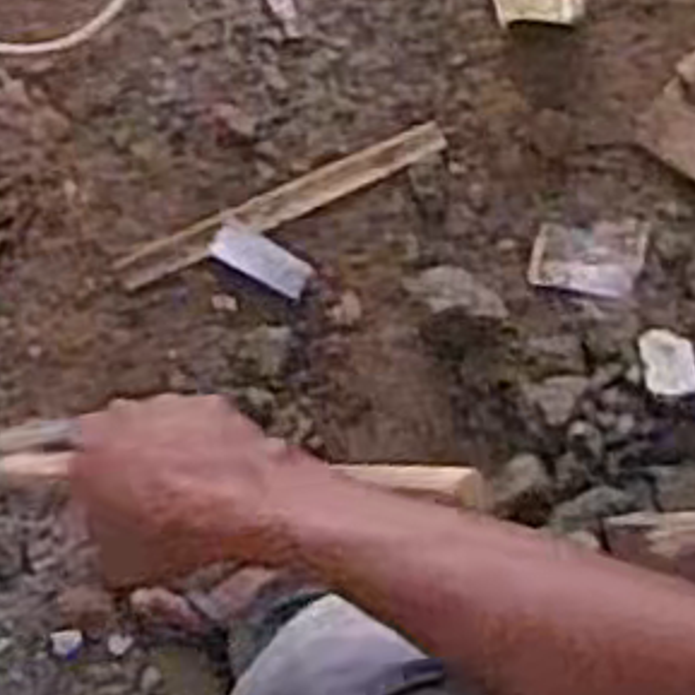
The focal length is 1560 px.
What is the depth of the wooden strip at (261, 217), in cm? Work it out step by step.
Endpoints: (117, 279), (445, 133)
Actual span ≈ 35.8 cm
Span in the image = sqrt((445 - 117)^2 + (279 - 133)^2) = 359 px
Distance = focal length * actual span / span in the image = 1560 * 35.8 / 359 = 155.6 cm
